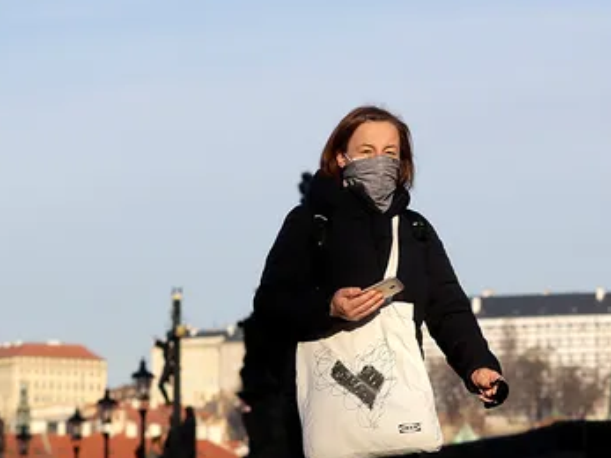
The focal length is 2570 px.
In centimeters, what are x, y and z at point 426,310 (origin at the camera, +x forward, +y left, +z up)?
(671, -32, -21)

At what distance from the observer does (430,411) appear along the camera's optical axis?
6.48 metres

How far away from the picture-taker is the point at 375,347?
21.4 feet

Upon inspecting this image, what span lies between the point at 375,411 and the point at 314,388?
180mm

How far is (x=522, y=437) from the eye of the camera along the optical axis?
18.8 meters

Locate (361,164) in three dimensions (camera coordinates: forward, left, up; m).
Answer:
(6.72, -0.15, 0.17)

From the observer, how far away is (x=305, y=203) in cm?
686

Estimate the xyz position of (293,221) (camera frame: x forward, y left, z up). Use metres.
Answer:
(6.81, 0.03, 0.02)

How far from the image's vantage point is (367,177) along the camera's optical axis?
6.71m

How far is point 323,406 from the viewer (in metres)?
6.53

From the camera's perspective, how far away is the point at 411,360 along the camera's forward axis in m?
6.54

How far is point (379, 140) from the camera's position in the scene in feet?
22.2

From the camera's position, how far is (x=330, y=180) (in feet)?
22.4
